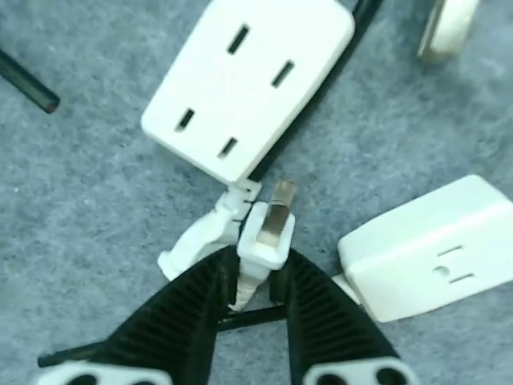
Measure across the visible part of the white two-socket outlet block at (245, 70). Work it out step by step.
Physical size ≈ 2.9 cm
Edges: (190, 33), (302, 108)
Size in pixels = √((302 − 190)² + (108 − 33)²) = 135 px
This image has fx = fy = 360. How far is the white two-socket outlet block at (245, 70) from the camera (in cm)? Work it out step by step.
Distance from the camera = focal length × physical size ÷ size in pixels = 360 × 2.9 ÷ 135 = 7.7 cm
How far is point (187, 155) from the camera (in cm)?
8.7
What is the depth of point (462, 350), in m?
0.145
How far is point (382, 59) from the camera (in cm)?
9.5
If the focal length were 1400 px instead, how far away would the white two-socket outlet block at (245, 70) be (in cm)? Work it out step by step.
Distance from the camera = focal length × physical size ÷ size in pixels = 1400 × 2.9 ÷ 135 = 30.1 cm
